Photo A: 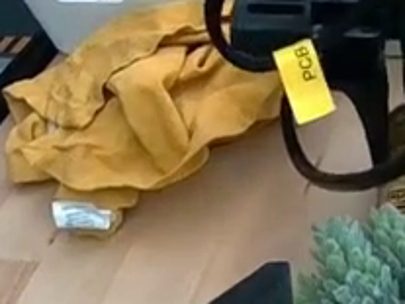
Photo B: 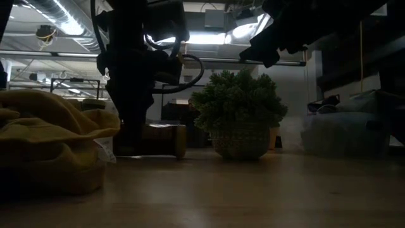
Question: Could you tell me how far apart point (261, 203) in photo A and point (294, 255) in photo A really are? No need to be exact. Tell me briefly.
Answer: Around 2 inches, point to point.

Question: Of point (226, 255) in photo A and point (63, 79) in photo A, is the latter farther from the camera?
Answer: yes

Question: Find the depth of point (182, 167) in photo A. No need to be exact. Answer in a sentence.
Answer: That's 14 inches.

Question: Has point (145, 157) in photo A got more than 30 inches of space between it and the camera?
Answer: no

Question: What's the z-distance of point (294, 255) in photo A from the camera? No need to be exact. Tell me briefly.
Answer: Somewhere near 13 inches.

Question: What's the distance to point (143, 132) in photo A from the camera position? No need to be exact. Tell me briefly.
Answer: About 15 inches from the camera.

